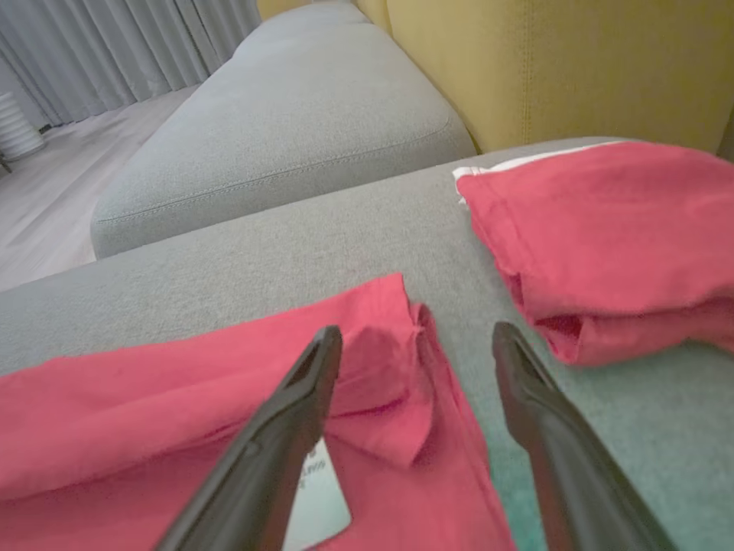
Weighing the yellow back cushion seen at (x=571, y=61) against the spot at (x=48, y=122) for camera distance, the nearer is the yellow back cushion seen at (x=571, y=61).
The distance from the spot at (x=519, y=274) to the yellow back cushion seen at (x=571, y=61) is 14.1 inches.
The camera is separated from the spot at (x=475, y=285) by 7.5 inches.
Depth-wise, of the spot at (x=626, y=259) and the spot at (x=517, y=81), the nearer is the spot at (x=626, y=259).
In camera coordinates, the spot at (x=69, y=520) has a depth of 5.4 inches.
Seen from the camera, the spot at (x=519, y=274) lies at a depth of 5.5 inches.
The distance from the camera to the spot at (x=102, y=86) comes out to 125.9 inches.
